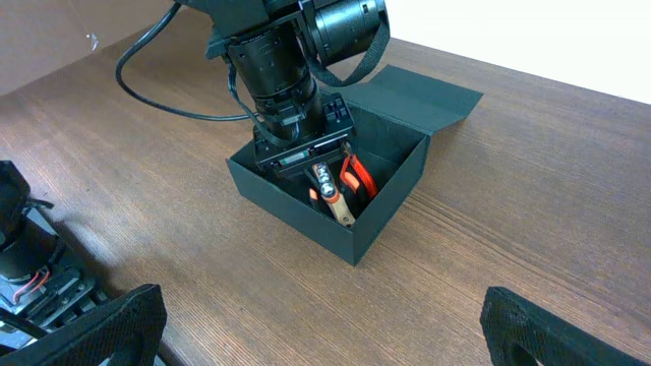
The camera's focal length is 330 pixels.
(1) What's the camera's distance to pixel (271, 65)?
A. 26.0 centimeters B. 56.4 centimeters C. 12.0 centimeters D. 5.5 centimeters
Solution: A.
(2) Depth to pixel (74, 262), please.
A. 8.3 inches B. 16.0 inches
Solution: B.
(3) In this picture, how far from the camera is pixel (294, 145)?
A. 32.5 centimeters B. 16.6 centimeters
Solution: A.
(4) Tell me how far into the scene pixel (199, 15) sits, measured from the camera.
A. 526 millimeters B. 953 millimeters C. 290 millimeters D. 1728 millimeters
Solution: B.
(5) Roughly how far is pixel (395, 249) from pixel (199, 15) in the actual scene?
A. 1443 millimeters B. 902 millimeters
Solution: B.
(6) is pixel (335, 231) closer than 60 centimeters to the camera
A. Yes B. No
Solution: A.
